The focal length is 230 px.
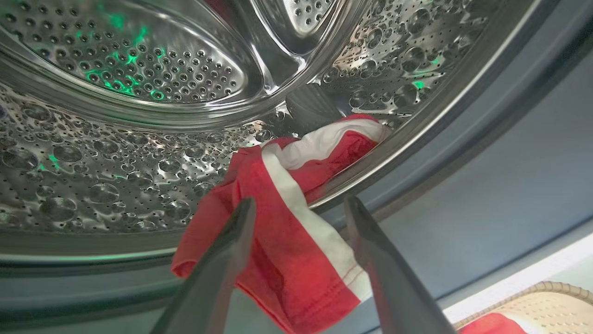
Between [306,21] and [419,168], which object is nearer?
[419,168]

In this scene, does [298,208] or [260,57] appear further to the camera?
[260,57]

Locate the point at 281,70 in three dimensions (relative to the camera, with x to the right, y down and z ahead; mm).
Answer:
(-21, -157, 329)

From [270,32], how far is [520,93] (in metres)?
0.281

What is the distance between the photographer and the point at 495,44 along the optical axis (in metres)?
0.109

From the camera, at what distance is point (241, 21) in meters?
0.276

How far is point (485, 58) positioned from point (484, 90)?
1.6cm

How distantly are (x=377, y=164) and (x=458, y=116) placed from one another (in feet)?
0.162

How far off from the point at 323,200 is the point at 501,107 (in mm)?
105

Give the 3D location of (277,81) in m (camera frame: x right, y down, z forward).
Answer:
(-0.027, -0.144, 0.336)

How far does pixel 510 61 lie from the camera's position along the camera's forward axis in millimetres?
105

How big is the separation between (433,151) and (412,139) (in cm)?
1.4

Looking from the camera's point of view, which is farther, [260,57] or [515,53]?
[260,57]

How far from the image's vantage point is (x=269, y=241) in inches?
5.01

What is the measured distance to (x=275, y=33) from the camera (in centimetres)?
29.8

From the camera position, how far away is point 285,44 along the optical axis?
0.311 metres

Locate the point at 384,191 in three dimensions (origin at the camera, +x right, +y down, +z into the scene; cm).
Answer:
(5.2, 0.8, 13.4)

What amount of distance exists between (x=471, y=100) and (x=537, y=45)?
0.114 ft

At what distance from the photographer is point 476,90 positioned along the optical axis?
11.5 cm

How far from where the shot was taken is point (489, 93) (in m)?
0.112

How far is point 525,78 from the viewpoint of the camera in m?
0.103
